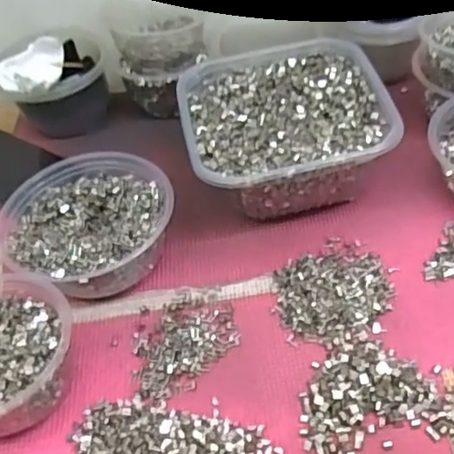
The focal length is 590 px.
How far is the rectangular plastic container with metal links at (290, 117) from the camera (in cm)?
54.1
